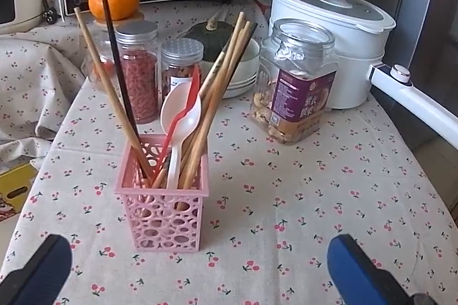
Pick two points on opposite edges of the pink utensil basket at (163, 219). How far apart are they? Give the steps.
Real span ≈ 6.8 cm
Edges: (121, 197), (202, 204)
Span in pixels = √((202 - 121)² + (204 - 197)²) = 81 px
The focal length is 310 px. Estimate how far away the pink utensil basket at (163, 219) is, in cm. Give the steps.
Depth = focal length · real span / span in pixels = 310 · 6.8 / 81 = 26.0 cm
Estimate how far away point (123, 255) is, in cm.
29.9
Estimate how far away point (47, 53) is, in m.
0.522
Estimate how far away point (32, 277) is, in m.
0.077
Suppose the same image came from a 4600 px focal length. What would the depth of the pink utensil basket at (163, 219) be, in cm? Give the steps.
Depth = focal length · real span / span in pixels = 4600 · 6.8 / 81 = 386.2 cm
